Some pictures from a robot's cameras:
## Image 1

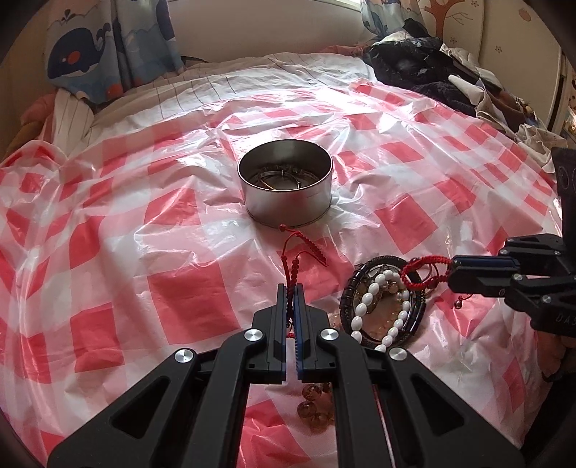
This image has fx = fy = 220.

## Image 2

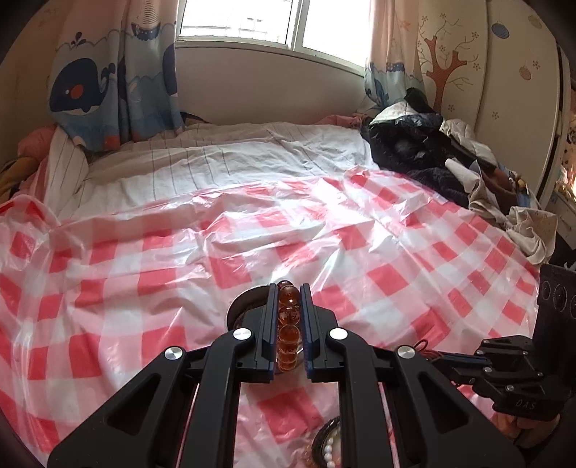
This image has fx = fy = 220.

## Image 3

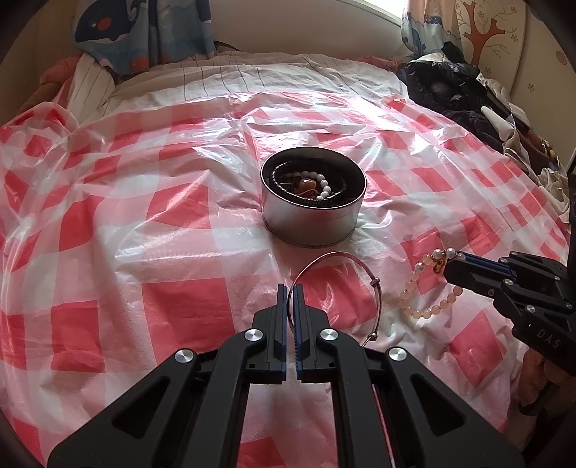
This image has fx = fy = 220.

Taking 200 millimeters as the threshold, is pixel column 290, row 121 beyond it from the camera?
Yes

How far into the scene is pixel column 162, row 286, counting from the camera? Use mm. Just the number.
122

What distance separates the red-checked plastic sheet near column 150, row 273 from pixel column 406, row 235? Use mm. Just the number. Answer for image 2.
482

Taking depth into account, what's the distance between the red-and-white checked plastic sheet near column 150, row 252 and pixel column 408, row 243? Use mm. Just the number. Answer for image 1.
235

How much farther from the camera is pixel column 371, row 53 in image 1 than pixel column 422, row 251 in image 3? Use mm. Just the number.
397

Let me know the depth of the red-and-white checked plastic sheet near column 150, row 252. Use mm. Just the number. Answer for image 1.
152

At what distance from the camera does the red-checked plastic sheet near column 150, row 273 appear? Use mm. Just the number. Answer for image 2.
270

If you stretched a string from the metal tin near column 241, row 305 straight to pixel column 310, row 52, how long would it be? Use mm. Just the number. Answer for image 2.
1271

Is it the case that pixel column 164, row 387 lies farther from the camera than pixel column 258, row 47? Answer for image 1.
No

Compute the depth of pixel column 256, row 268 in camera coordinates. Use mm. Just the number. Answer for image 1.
172

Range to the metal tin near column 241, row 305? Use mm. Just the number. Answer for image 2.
250

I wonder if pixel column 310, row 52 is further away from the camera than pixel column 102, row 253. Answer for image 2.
Yes

